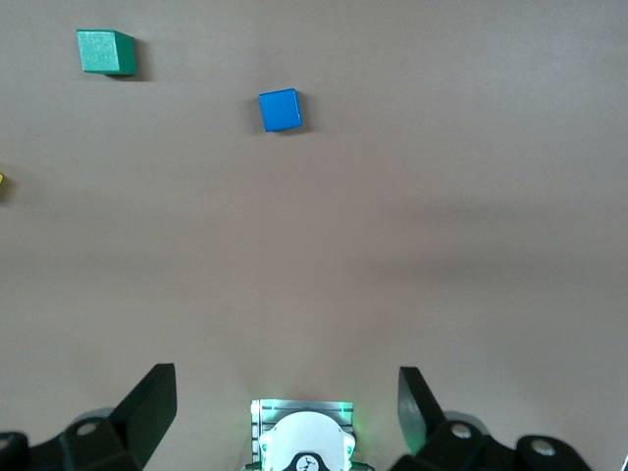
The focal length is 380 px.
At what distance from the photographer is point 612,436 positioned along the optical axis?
2.478 ft

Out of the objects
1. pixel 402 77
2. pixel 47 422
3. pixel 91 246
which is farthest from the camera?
pixel 47 422

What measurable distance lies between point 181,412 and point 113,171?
471 mm

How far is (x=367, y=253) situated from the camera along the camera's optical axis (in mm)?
626

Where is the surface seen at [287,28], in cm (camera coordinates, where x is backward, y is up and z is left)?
(-51.9, 28.6, 4.1)

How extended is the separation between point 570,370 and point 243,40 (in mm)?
799

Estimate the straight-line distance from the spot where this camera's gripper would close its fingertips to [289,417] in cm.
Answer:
61.4

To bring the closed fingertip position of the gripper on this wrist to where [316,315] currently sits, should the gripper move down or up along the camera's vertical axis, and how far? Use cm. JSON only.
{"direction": "down", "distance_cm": 7.7}

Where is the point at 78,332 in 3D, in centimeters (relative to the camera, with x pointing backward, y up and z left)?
(-67.4, -17.0, 42.7)

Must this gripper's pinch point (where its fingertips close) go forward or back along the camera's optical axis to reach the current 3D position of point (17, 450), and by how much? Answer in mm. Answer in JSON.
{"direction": "back", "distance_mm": 67}

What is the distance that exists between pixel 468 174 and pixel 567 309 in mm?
316

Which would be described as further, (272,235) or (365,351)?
(365,351)

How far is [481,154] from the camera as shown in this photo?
57.5cm

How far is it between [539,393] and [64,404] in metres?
0.914

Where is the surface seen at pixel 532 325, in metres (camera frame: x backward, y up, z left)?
(-0.673, -0.158, -0.385)

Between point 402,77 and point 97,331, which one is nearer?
point 402,77

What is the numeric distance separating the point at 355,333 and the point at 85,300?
1.555 feet

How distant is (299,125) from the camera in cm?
51.5

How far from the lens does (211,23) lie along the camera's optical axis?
51.6 cm

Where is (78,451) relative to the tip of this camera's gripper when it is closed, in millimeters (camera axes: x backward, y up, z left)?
(67, 4, 51)

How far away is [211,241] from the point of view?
0.619m

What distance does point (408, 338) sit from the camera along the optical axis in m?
0.679

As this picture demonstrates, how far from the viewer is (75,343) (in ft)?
2.235

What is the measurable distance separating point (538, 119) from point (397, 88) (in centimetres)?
21.6

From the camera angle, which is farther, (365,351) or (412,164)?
(365,351)

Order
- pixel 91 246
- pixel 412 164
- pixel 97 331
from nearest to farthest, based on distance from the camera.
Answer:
pixel 412 164, pixel 91 246, pixel 97 331

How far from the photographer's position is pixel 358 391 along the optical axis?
717mm
